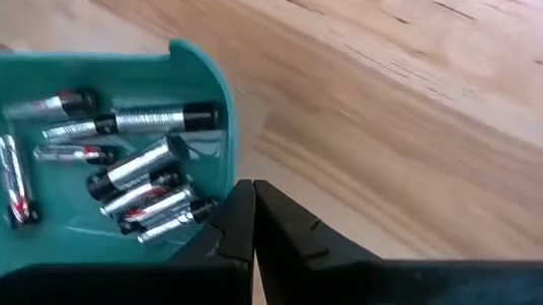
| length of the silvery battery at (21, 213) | 4.8 cm |
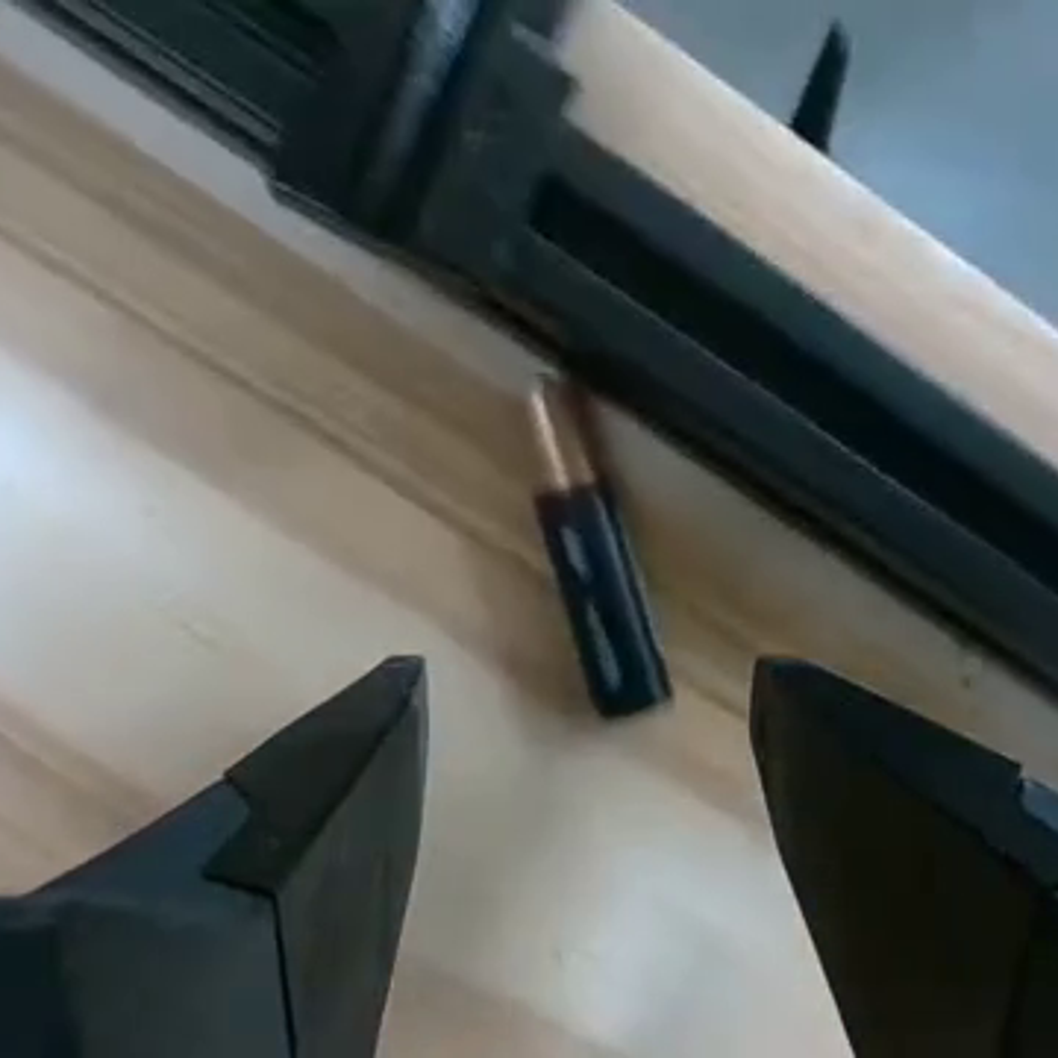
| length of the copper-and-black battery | 4.4 cm |
